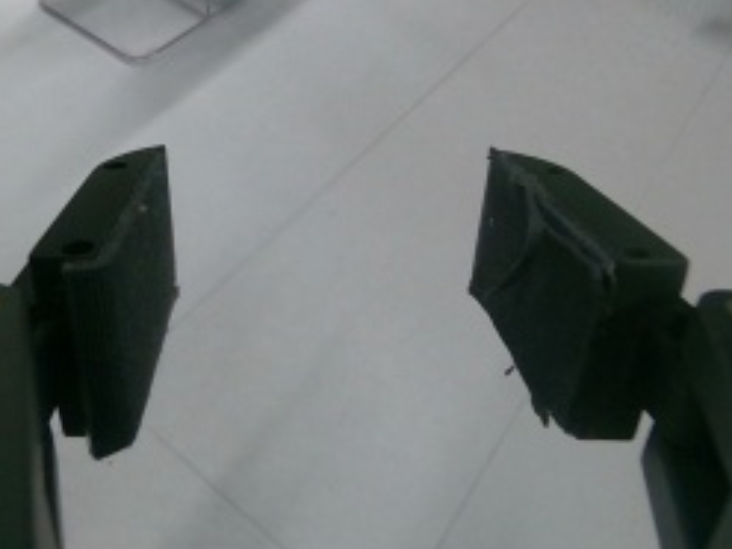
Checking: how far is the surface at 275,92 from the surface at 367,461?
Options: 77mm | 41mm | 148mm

148mm

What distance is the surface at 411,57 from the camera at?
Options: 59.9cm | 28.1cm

28.1cm

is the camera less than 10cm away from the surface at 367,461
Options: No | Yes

No

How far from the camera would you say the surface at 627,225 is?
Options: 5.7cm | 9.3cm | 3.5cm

9.3cm

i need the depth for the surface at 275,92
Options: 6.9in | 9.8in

9.8in

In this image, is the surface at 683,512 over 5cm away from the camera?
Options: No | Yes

Yes

